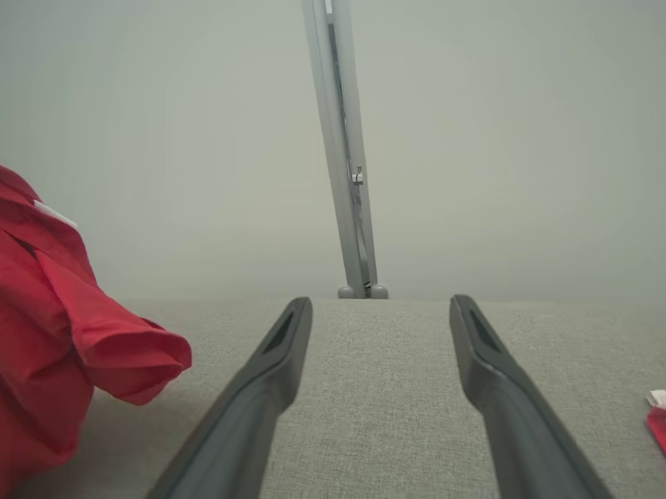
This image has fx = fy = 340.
### Which is at a greater distance from the camera, pixel (x=232, y=210) or pixel (x=479, y=458)?
Pixel (x=232, y=210).

### Ranking pixel (x=281, y=244) and pixel (x=404, y=335) by distance from the camera, which comes out farther?
Pixel (x=281, y=244).

### Tell me the distance between the camera and pixel (x=590, y=313). A rough figure will do.
363 mm.

### Out of pixel (x=19, y=162) and pixel (x=314, y=181), which is closer in?
Pixel (x=314, y=181).

